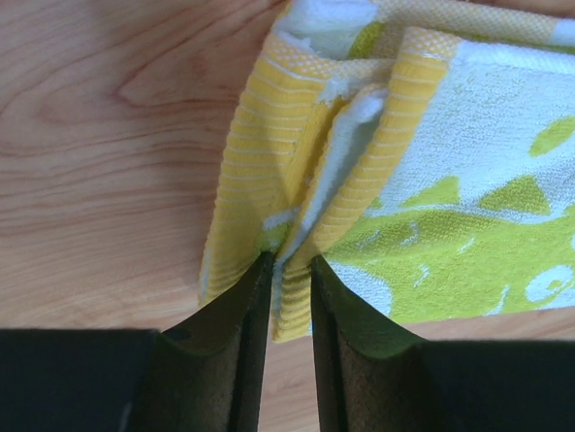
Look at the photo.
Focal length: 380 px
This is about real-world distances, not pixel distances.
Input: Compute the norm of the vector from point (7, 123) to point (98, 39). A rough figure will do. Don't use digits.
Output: Thirty-five millimetres
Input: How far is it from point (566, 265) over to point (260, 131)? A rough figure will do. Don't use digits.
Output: One hundred sixty-three millimetres
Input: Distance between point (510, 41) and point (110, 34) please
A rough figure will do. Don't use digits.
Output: One hundred four millimetres
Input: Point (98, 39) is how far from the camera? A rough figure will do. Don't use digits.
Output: Eighty-nine millimetres
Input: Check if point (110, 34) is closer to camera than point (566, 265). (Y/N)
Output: Y
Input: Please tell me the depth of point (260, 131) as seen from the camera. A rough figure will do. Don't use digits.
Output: One hundred seven millimetres
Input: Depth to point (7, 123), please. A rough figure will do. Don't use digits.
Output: Ninety-eight millimetres
